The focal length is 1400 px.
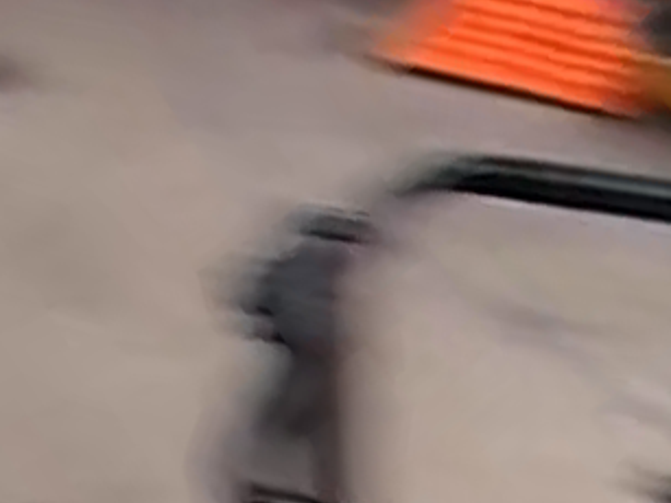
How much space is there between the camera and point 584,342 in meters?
1.507

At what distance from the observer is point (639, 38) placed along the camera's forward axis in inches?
68.29

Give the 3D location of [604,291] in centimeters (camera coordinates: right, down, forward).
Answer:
(28.5, 4.1, 147.9)

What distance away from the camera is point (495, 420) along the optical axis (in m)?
1.550

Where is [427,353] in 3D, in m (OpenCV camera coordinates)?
(0.098, 0.108, 1.506)

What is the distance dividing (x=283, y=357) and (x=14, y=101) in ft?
4.600

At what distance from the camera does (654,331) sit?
149.7cm

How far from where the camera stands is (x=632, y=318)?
149.1 cm

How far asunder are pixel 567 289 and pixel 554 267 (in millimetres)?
32

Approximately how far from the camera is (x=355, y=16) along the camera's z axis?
6.215 ft

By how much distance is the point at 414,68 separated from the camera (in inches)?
71.30

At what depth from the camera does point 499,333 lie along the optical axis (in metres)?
1.503

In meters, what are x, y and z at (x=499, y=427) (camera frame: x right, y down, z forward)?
(0.181, 0.195, 1.552)

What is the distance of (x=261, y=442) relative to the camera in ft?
1.612
